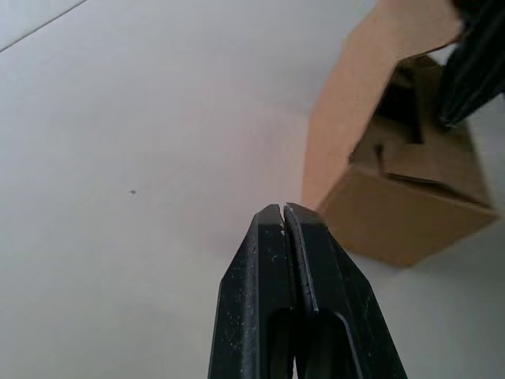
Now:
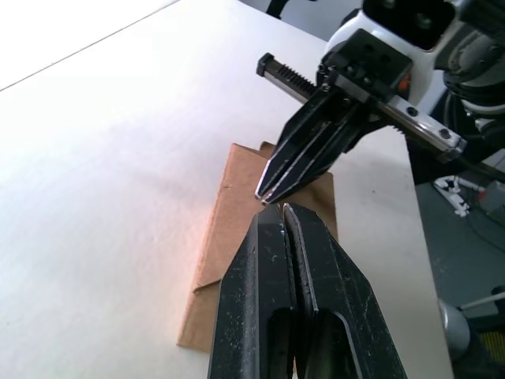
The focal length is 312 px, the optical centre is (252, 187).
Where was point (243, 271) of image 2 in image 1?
on the gripper
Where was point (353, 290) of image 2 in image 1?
on the gripper
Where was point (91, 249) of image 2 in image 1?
[211, 141]
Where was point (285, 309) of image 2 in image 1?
on the gripper
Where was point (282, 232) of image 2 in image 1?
on the gripper
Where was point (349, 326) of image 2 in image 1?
on the gripper
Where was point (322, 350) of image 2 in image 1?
on the gripper
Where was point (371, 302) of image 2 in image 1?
on the gripper
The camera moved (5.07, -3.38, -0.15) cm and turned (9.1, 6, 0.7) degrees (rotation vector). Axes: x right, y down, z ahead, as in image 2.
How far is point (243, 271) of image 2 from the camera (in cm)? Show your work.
Match in image 1: it moves with the camera, so can't triangulate
Estimated depth ≈ 6.6 cm
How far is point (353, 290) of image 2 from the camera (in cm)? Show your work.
Match in image 1: it moves with the camera, so can't triangulate
Estimated depth ≈ 6.2 cm
